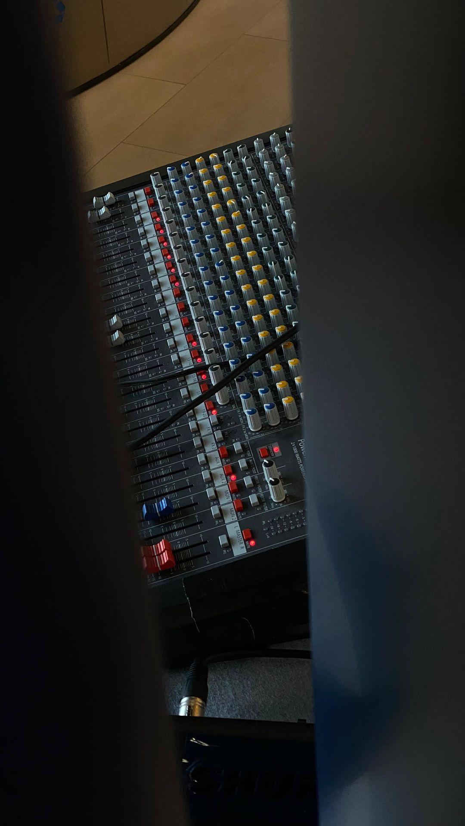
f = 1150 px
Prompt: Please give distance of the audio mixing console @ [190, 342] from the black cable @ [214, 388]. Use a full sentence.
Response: The vector from the audio mixing console @ [190, 342] to the black cable @ [214, 388] has a length of 11.8 cm.

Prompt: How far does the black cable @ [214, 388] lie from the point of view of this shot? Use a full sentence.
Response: In camera coordinates, the black cable @ [214, 388] has a depth of 153.9 cm.

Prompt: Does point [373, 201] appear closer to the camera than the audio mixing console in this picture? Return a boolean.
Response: true

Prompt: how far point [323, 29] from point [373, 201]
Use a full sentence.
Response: The actual distance between point [323, 29] and point [373, 201] is close to 10.7 cm.

